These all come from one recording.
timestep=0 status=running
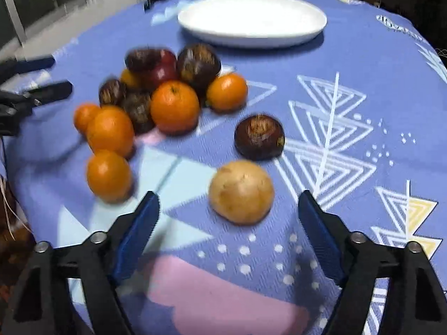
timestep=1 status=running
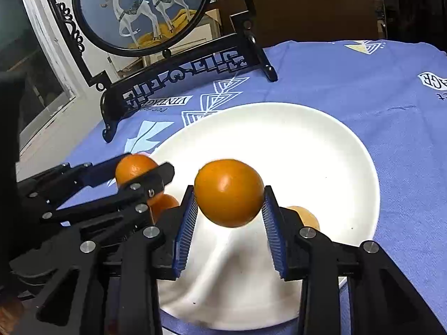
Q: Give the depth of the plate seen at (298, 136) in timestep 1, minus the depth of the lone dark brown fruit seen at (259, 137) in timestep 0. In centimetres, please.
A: 7.9 cm
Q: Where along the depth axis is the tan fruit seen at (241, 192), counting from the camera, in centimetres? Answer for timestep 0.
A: 12.3 cm
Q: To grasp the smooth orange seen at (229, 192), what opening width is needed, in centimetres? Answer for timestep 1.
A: 3.5 cm
